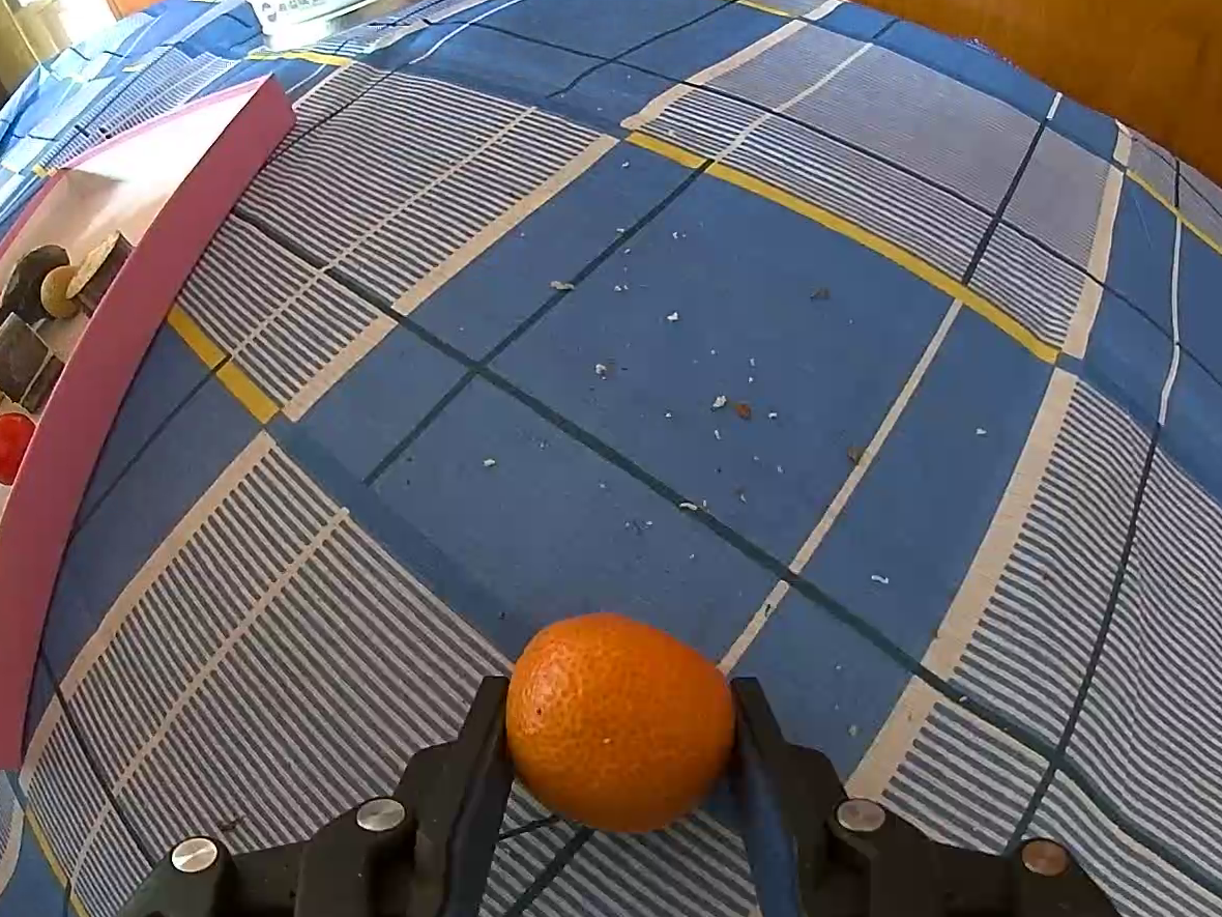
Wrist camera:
I need the width of the orange at (617, 714). Reply in plain English.
Answer:
The orange at (617, 714) is approximately 38mm in width.
Estimate the distance that separates the cloth at (917, 392) and the orange at (617, 714). Reply in plain English.
Answer:
Going straight from the cloth at (917, 392) to the orange at (617, 714) covers 119mm.
How far back from the lens is the orange at (617, 714)? Reply in plain English.
Answer:
From where the picture was taken, the orange at (617, 714) is about 94mm away.
please estimate depth for the cloth at (917, 392)
Reply in plain English.
Answer:
In this image, the depth of the cloth at (917, 392) is roughly 155mm.
